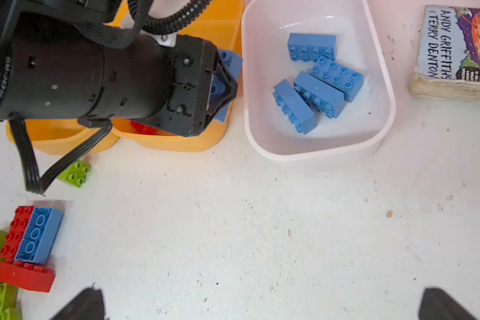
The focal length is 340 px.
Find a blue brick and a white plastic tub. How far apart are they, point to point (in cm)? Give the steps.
Blue brick: pixel (288, 98), depth ≈ 42.4 cm
White plastic tub: pixel (322, 5), depth ≈ 49.3 cm
Gap across the image ≈ 14.0 cm
Depth gap = 49.3 - 42.4 = 6.9 cm
Distance = sqrt(gap across the image^2 + depth gap^2) = sqrt(14.0^2 + 6.9^2) = 15.6 cm
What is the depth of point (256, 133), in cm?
38.8
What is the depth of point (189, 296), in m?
0.377
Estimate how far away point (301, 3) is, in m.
0.493
